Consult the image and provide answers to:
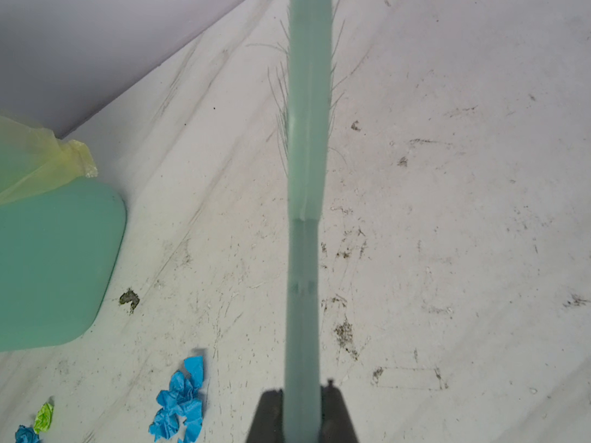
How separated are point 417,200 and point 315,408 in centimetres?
23.7

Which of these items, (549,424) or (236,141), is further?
(236,141)

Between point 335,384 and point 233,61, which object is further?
point 233,61

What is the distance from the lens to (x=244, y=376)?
1.090 ft

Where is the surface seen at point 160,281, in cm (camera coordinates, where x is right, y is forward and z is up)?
(-14.6, 40.2, -6.0)

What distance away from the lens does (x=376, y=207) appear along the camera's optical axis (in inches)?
12.09

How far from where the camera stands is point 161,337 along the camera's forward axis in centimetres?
38.6

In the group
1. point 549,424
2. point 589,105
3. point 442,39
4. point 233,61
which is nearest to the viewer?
point 549,424

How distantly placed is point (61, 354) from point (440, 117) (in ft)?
1.59

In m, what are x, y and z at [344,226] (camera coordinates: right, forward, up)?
(0.042, 0.317, -0.004)

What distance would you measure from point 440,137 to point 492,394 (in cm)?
17.6

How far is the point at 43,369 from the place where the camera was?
461 millimetres

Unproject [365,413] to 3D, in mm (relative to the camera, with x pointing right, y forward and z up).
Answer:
(52, 280, -132)

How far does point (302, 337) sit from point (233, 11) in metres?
0.45

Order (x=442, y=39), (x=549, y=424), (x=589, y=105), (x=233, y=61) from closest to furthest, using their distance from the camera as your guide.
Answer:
(x=549, y=424)
(x=589, y=105)
(x=442, y=39)
(x=233, y=61)

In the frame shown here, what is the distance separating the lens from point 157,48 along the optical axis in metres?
0.50

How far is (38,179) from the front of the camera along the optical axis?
34.0cm

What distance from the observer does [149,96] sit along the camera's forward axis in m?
0.48

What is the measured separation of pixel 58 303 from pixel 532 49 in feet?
1.60

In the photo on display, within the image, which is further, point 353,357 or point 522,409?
point 353,357

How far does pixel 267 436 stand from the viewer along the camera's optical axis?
7.8cm

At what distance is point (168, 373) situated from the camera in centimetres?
37.3

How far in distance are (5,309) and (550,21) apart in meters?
0.52
